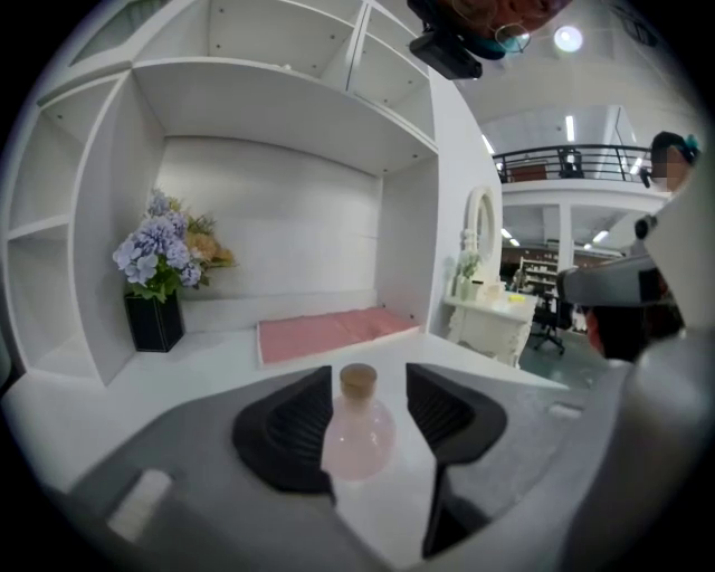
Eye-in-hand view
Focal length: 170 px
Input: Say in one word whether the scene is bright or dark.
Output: Bright
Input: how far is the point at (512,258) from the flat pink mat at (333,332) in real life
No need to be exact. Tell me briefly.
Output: Somewhere around 7484 mm.
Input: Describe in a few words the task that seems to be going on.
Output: Gripping a small corked bottle
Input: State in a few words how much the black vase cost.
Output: Can't tell from the photo
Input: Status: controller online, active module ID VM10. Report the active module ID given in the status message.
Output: The active module ID is VM10.
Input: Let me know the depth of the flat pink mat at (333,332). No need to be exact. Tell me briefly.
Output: Its depth is about 397 mm.
